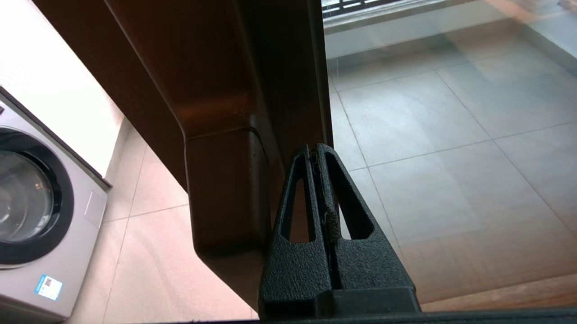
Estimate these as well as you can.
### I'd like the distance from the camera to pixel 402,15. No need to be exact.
178 cm

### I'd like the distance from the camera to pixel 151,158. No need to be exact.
166 cm

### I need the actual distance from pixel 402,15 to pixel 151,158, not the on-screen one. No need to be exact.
174 cm

